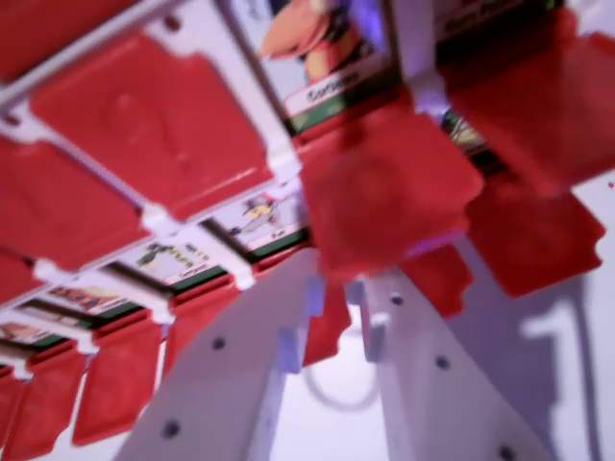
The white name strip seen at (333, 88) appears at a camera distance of 7 cm.
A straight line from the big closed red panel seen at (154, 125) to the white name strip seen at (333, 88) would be 4 cm long.
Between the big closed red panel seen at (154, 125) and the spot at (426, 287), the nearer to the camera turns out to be the big closed red panel seen at (154, 125).
